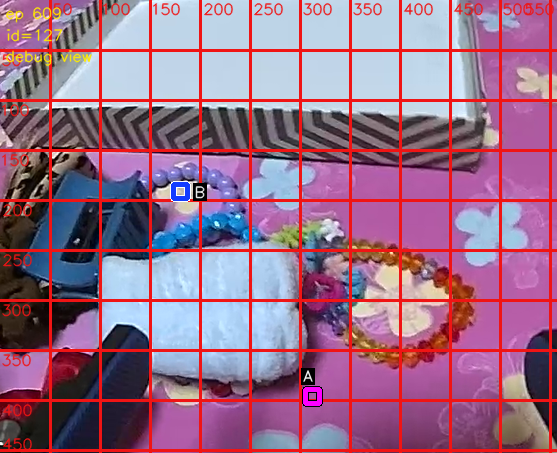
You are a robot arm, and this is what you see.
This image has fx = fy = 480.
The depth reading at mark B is 27 centimeters.
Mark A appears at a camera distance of 19 centimeters.
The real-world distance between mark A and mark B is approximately 14 centimeters.
